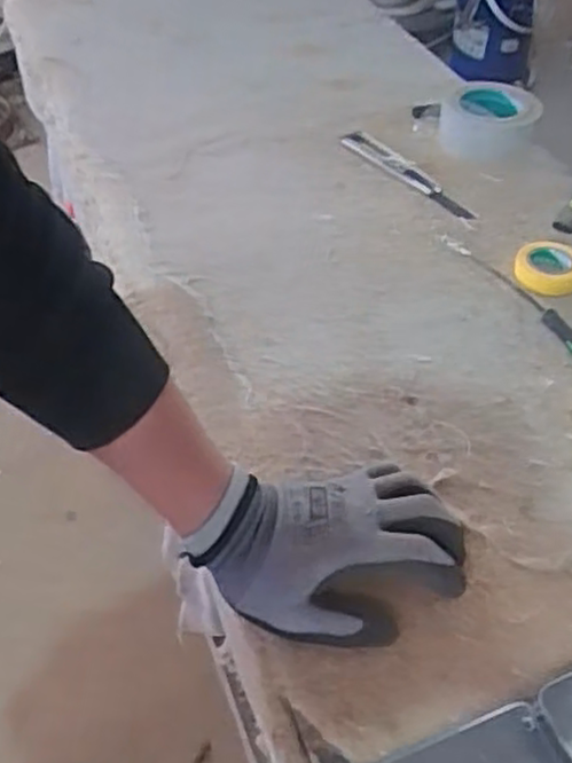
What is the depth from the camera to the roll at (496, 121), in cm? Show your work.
Opposite edges: (438, 119), (540, 118)
Physical size parallel to the image plane ≈ 11.7 cm
Apparent size = √((540 - 438)² + (119 - 118)²) = 102 px
Focal length ≈ 820 px
Distance = focal length × physical size / apparent size = 820 × 11.7 / 102 = 94.1 cm
